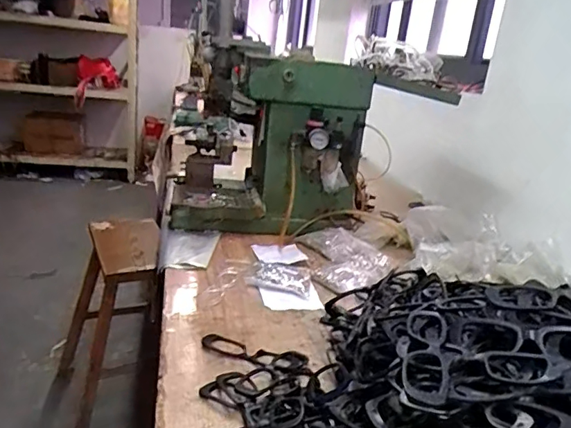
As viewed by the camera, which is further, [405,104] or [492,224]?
[405,104]

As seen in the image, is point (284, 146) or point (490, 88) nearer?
point (284, 146)

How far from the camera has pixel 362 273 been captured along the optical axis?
44.75 inches

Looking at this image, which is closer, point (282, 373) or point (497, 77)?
point (282, 373)

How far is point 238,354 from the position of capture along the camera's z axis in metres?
0.79

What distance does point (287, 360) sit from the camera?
0.77 meters

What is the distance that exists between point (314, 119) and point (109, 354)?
2.10 m

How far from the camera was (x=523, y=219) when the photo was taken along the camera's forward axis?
1.34m

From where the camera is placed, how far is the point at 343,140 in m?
1.22

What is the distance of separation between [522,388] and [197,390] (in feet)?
1.41

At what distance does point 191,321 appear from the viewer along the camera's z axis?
2.886 ft

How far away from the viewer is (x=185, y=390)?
702 mm

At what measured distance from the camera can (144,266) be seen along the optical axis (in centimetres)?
158.5

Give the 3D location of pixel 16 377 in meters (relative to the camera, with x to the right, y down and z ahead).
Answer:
(-1.204, 0.730, 2.210)

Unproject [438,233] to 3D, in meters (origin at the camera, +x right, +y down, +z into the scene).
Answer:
(0.399, 0.050, 1.284)

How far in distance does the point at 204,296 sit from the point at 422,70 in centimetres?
83.6

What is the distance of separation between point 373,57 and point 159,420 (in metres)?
0.94

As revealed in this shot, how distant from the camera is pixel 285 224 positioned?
49.45 inches

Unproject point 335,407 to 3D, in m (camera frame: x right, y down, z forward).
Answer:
(0.060, 0.232, 0.592)

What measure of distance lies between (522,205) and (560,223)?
0.14 m

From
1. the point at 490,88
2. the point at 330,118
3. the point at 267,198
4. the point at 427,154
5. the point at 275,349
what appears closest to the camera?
the point at 275,349

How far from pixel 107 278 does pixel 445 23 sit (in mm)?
1564

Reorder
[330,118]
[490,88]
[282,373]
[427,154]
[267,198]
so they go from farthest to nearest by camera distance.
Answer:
[427,154] > [490,88] > [267,198] > [330,118] > [282,373]
